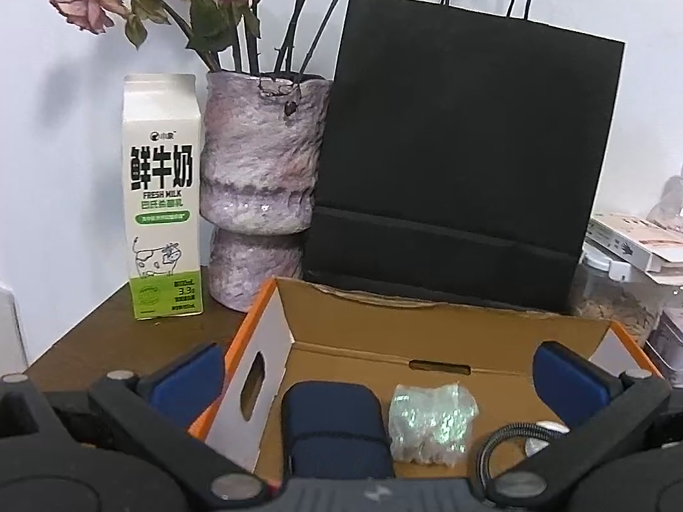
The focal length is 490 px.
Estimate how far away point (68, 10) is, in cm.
28.5
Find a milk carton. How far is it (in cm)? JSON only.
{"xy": [160, 105], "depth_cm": 39.4}
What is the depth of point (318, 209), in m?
0.45
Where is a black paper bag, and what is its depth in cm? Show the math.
Pixel: (466, 126)
Edges: (324, 134), (597, 182)
Span in pixels = √((597 - 324)² + (182 - 134)²) = 277 px
Real span ≈ 25.1 cm
Depth = focal length × real span / span in pixels = 490 × 25.1 / 277 = 44.4 cm
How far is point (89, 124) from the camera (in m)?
0.56
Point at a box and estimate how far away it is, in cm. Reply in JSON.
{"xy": [301, 331], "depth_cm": 43.5}
